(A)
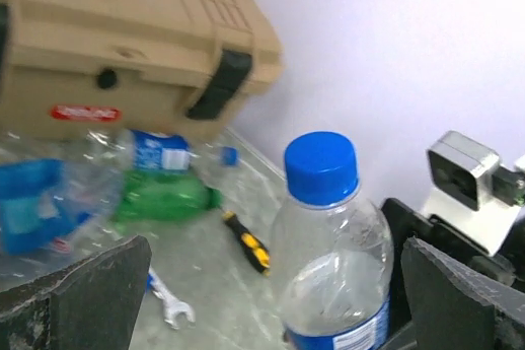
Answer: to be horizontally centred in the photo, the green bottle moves right.
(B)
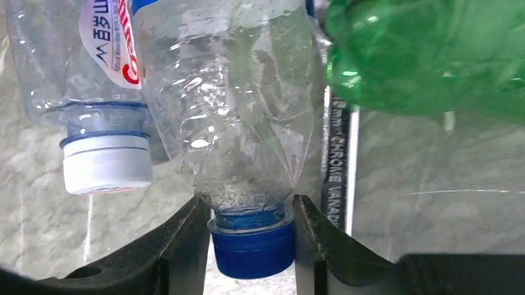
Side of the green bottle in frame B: right.
